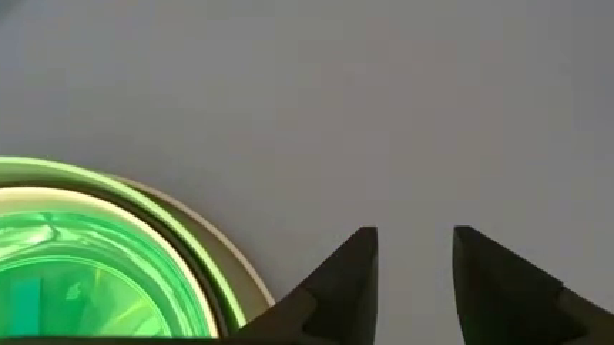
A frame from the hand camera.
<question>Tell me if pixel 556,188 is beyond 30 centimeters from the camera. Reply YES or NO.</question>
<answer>NO</answer>
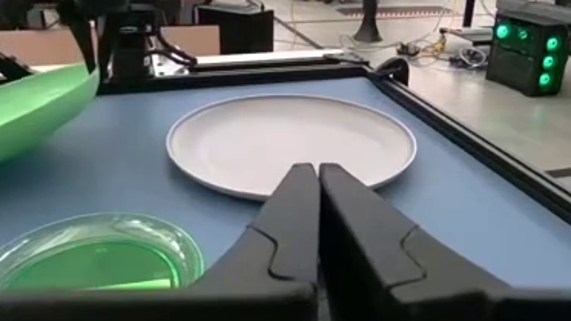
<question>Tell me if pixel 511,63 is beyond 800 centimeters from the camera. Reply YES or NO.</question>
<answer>NO</answer>
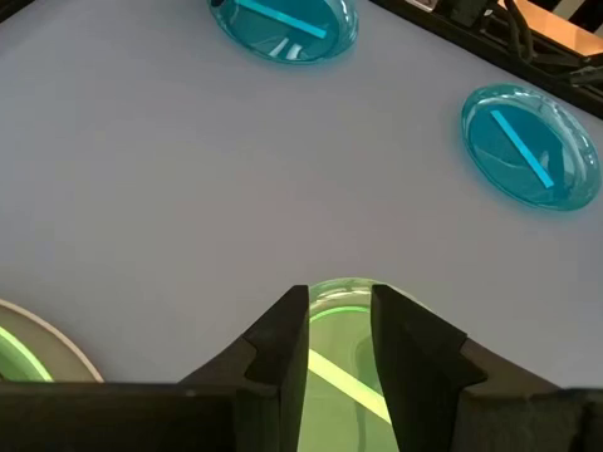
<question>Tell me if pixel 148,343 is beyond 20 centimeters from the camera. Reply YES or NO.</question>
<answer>YES</answer>
